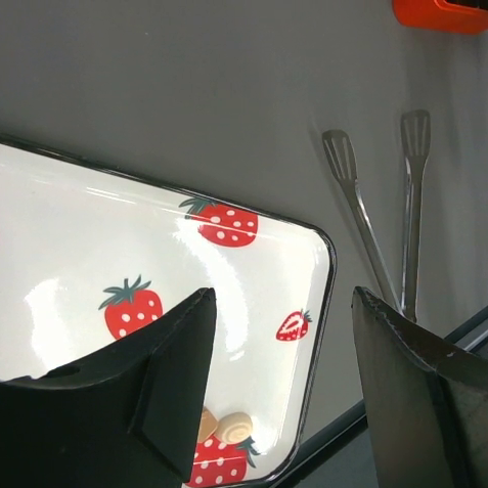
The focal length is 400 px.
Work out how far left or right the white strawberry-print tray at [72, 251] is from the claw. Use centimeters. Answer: About 15.9 centimeters to the left.
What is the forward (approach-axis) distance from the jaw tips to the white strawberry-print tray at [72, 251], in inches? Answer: 4.2 inches from the fingertips.
